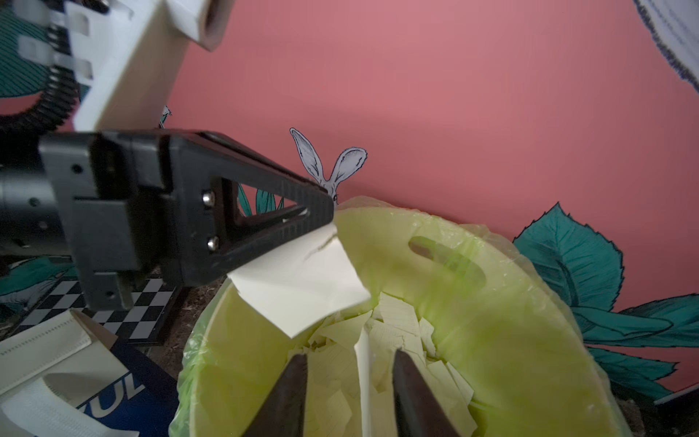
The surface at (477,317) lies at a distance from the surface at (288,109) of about 43.5 cm.
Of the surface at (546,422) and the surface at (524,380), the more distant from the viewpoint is the surface at (524,380).
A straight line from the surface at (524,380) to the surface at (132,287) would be 27.1 cm long.
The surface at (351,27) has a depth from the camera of 34.7 cm.
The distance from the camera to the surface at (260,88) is 46.5 cm.
